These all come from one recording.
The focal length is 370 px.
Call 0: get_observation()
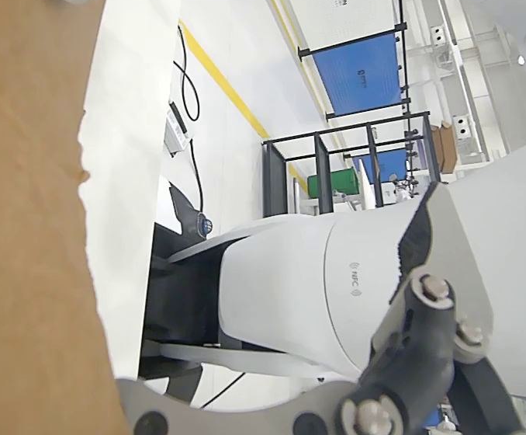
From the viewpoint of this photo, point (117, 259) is 0.36 m away.
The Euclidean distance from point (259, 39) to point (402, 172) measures 1.83 m.
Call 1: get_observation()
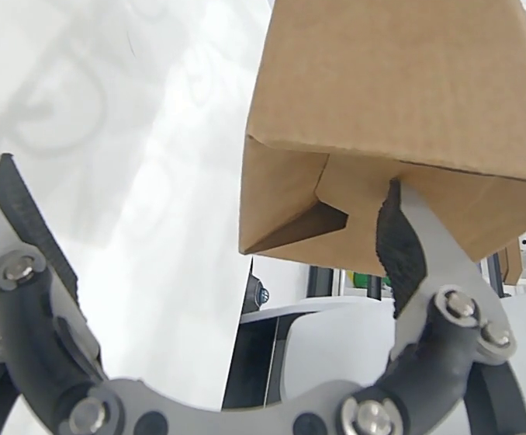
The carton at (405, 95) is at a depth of 0.09 m.
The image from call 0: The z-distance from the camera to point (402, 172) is 3.57 m.
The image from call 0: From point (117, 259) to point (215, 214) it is 1.49 m.
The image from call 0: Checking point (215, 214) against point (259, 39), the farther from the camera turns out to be point (259, 39).
